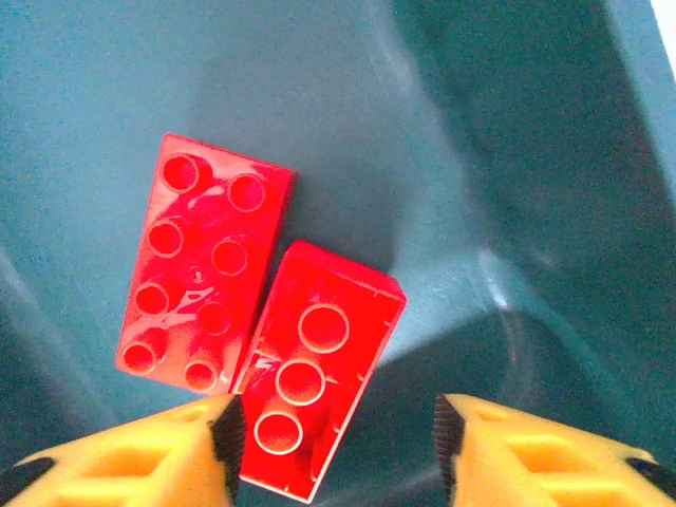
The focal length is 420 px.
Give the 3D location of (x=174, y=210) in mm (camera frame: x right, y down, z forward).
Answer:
(-40, -12, 101)

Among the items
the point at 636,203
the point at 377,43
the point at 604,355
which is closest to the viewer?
the point at 636,203

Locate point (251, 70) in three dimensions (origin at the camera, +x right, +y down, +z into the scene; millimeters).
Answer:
(-24, -51, 113)

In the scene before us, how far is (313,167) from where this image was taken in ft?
0.388

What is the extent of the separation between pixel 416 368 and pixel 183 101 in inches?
4.11

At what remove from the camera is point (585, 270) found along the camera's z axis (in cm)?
8.1

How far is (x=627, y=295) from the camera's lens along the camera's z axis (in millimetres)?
71

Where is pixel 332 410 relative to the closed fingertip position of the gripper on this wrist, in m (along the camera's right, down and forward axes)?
(-0.002, 0.005, 0.015)

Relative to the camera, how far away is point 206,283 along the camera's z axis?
104mm

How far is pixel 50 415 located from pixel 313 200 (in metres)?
0.103

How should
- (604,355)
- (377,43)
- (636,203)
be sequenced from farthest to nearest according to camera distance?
(377,43) > (604,355) > (636,203)

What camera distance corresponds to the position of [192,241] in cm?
10.2

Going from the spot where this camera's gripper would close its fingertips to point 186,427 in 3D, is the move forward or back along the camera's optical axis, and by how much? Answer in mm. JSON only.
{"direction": "back", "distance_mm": 20}

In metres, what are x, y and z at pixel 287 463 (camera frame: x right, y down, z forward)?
(-0.014, 0.056, 0.112)

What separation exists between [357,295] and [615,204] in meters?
0.057

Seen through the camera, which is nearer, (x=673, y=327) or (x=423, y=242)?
(x=673, y=327)

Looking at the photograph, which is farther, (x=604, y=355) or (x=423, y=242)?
(x=423, y=242)

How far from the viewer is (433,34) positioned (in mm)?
95

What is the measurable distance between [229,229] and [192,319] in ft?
0.084

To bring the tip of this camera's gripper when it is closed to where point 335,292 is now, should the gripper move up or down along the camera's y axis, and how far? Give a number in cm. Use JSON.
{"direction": "up", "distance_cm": 2.7}

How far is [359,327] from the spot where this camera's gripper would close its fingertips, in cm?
2.1

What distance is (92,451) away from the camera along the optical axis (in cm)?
6.5

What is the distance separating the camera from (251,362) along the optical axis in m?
0.107

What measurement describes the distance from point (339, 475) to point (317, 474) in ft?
0.090

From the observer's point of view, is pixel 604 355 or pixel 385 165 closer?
pixel 604 355

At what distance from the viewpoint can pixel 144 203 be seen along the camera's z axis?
4.73 inches

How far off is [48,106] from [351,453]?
0.452 ft
